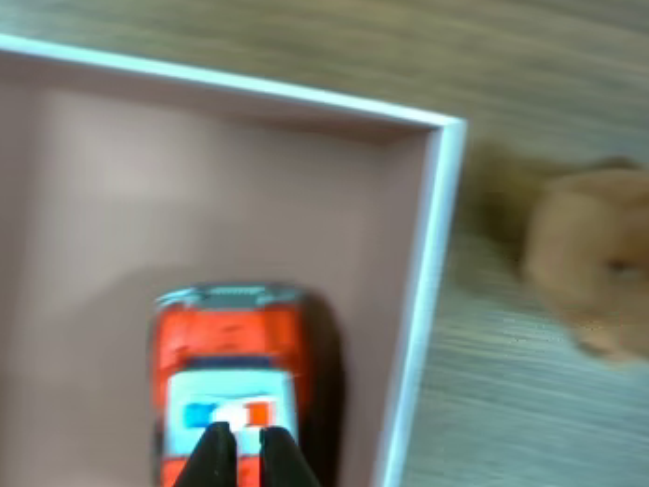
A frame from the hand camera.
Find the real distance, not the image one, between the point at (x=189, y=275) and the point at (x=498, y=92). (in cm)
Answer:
That's roughly 15.6 centimeters.
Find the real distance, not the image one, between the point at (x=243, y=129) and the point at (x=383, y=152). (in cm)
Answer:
That's roughly 6.0 centimeters.
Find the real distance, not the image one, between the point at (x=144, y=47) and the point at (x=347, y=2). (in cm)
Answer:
That's roughly 8.8 centimeters.
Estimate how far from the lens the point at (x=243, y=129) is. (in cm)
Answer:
Approximately 25.4 centimeters.
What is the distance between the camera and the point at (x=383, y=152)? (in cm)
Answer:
I'd say 26.2 centimeters.
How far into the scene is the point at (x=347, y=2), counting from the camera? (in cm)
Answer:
Maybe 25.6 centimeters.
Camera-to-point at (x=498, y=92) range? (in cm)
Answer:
I'd say 26.9 centimeters.
